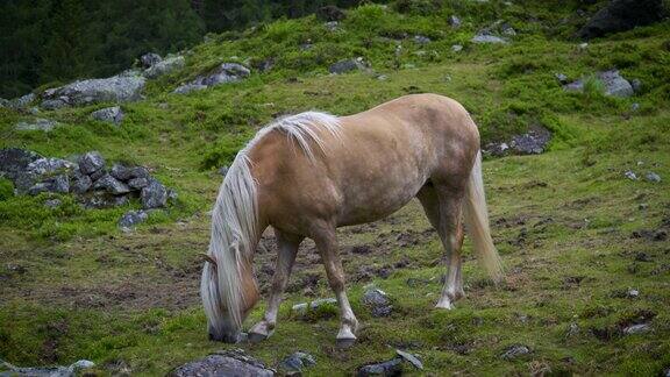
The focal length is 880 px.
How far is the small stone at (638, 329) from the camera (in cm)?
733.0
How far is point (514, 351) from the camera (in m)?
7.348
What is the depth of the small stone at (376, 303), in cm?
900.0
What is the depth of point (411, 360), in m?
7.314
